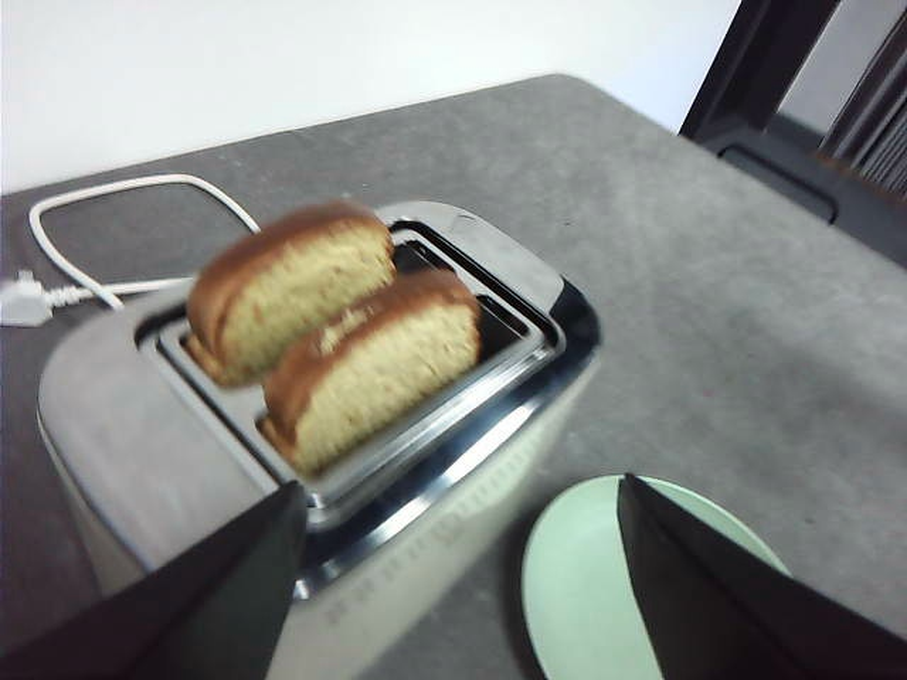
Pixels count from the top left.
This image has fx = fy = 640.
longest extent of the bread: 0.102 meters.
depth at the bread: 0.257 meters.
